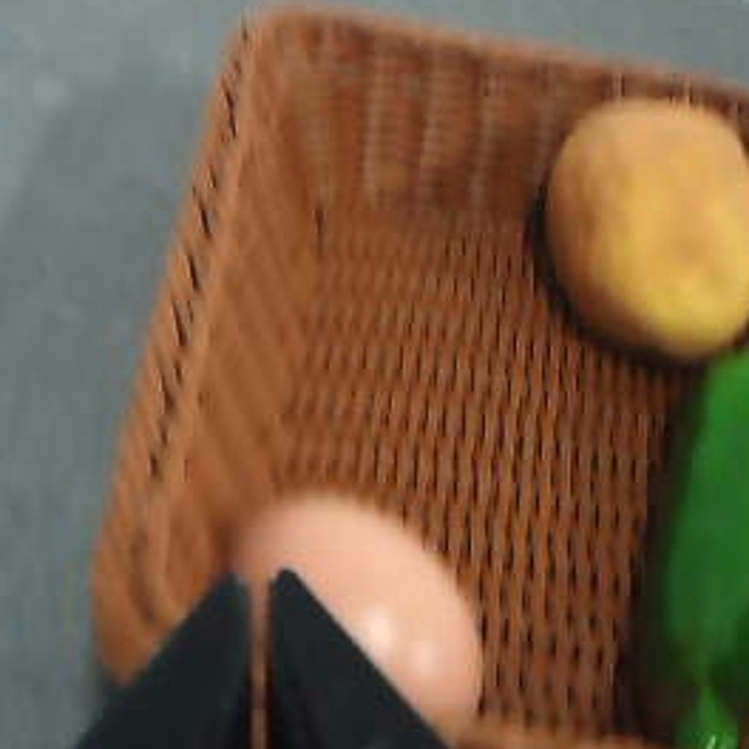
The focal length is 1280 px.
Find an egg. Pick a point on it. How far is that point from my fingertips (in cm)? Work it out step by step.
Where the fingertips would meet: pixel (270, 611), depth ~ 12.3 cm
Egg: pixel (361, 557), depth ~ 25.1 cm
Forward = object depth - fingertip depth = 25.1 - 12.3 = 12.8 cm
Right of the fingertips ~ 1.9 cm
Down from the fingertips ~ 2.0 cm
Total distance = sqrt(forward**2 + right**2 + down**2) = sqrt(12.8**2 + 1.9**2 + 2.0**2) = 13.1 cm
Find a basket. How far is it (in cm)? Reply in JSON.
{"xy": [361, 330], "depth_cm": 38.1}
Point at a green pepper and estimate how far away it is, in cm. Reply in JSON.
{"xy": [744, 426], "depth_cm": 32.2}
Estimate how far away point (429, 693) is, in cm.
23.8
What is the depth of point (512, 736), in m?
0.207
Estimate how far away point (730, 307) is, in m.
0.360
